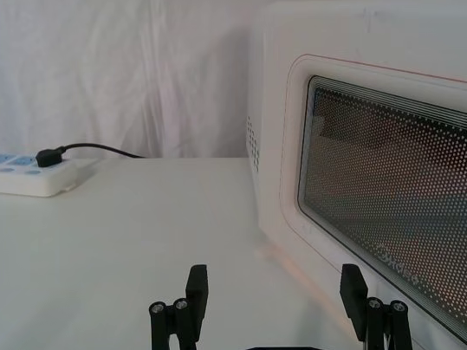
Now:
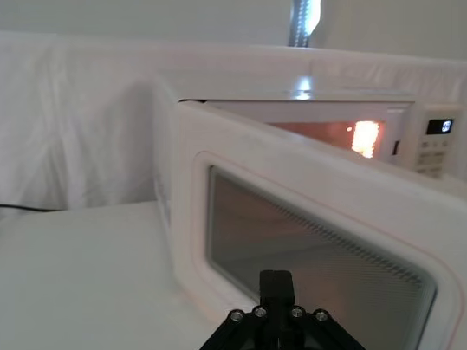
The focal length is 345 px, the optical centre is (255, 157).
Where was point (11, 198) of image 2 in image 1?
[113, 143]
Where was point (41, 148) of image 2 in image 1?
[140, 95]
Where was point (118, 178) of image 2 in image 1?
[211, 131]
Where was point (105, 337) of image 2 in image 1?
[177, 275]
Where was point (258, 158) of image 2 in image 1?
[378, 42]
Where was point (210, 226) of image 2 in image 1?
[305, 159]
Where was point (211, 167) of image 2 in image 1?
[311, 79]
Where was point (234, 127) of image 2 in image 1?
[344, 8]
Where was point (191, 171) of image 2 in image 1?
[284, 87]
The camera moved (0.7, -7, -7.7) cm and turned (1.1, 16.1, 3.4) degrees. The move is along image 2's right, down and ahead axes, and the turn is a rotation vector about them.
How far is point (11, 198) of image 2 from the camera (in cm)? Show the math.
Match in image 1: (113, 143)
Lens distortion: small
With the camera's turn undone = (113, 143) rotated by (-1.1, -16.1, -3.4) degrees = (-20, 161)
Parallax in y = 161 - 198 = -37 px
Pixels from centre = 161 - 157 = 4 px
Depth = (focal length · move down - pixels from centre · move ahead) / parallax = (345 · (-7) - 4 · (-7.7)) / (-37) = (-2415 - (-30.8)) / (-37) = -2384.2 / (-37) = 64.4 cm
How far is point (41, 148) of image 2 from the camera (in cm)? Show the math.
Match in image 1: (140, 95)
Lens distortion: small
With the camera's turn undone = (140, 95) rotated by (-1.1, -16.1, -3.4) degrees = (14, 104)
Parallax in y = 104 - 148 = -44 px
Pixels from centre = 104 - 157 = -53 px
Depth = (focal length · move down - pixels from centre · move ahead) / parallax = (345 · (-7) - (-53) · (-7.7)) / (-44) = (-2415 - 408.1) / (-44) = -2823.1 / (-44) = 64.2 cm
